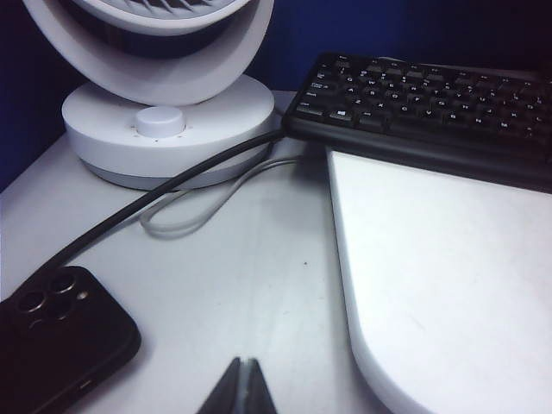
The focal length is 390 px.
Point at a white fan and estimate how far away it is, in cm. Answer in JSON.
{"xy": [168, 130], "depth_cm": 33.3}
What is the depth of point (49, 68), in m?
0.399
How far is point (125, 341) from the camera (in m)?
0.197
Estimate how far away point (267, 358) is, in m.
0.223
